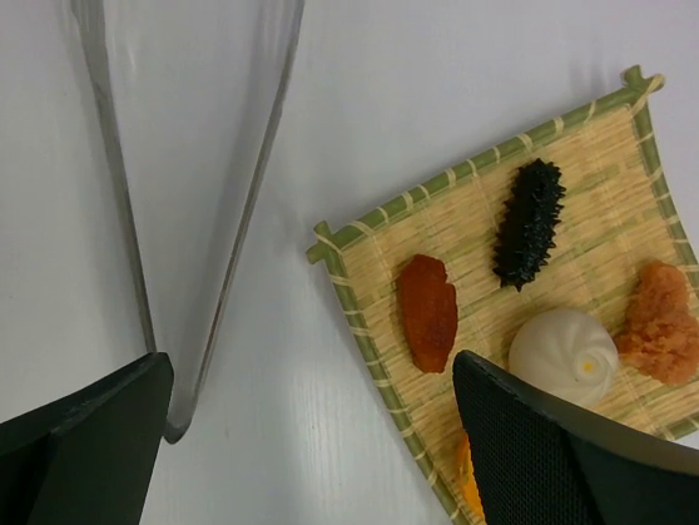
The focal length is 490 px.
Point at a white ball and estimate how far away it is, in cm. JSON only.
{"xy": [564, 357], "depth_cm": 26.2}
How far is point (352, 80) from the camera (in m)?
0.282
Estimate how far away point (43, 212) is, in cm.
27.2
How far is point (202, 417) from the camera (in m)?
0.285
